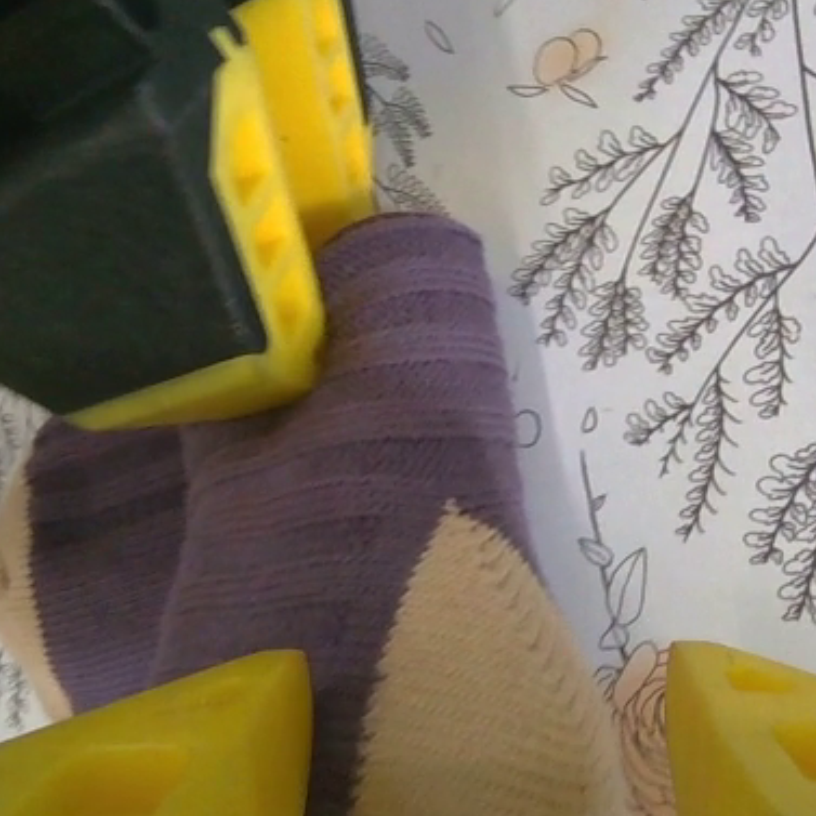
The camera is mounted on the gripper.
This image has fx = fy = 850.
How far does the arm still need to advance before the fingertips are even with the sock at pixel (351,531), in m? Round it. Just the number. -> 0.02
If the gripper were to line up with the sock at pixel (351,531), would it shift left or right? -> left
